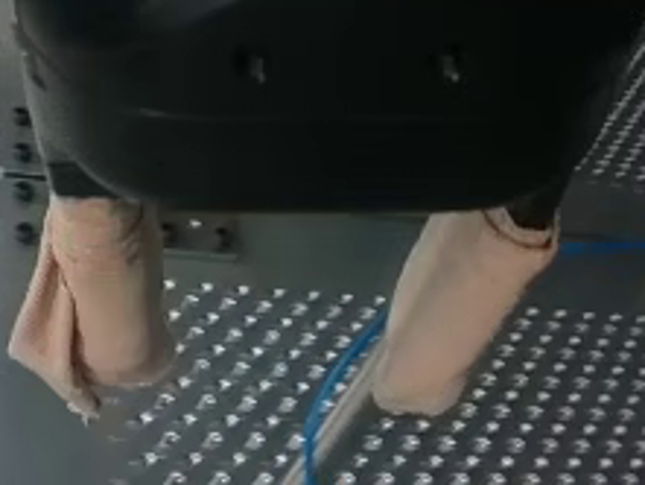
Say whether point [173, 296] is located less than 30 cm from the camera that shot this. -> No.
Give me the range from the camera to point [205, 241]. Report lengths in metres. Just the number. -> 0.466
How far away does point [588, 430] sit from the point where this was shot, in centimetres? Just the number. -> 48.5
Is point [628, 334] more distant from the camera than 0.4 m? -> Yes.
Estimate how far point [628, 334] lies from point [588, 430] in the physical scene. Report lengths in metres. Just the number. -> 0.092
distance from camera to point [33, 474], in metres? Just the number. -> 0.342
